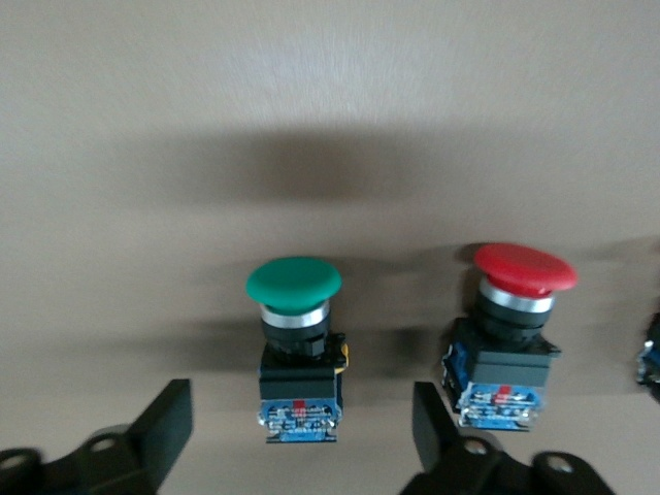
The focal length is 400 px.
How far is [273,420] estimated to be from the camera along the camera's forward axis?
0.570ft

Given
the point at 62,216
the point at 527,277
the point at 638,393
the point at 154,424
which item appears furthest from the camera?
the point at 638,393

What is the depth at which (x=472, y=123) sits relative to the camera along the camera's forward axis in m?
0.16

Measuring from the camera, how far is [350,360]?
0.20 m

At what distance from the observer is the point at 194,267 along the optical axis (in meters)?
0.18

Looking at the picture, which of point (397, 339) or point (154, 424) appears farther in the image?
point (397, 339)

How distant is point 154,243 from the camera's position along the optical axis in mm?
180

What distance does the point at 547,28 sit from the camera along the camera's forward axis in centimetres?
15.3

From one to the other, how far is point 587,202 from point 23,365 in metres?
0.28

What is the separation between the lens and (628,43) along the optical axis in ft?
0.51

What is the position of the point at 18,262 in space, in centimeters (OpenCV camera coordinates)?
(-14.6, 0.6, 18.3)

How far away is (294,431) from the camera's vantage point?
17.6cm

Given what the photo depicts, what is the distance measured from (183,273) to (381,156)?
104mm

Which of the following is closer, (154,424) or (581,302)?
(154,424)

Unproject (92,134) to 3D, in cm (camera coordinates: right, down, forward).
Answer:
(-10.1, -4.8, 16.6)

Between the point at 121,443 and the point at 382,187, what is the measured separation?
12.9 cm

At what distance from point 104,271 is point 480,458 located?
0.561 ft
